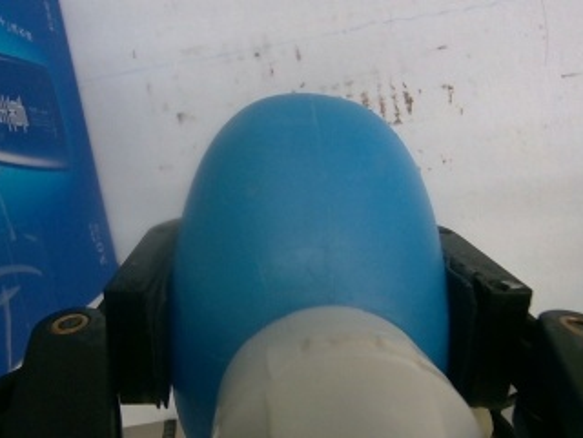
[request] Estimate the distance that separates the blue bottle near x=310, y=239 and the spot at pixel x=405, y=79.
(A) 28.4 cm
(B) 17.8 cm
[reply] (A)
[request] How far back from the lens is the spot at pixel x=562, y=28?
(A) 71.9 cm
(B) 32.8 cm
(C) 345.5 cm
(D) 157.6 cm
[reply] (B)
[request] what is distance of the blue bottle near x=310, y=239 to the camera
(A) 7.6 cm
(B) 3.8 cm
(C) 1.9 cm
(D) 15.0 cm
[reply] (A)
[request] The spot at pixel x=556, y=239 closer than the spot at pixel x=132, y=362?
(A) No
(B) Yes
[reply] (A)
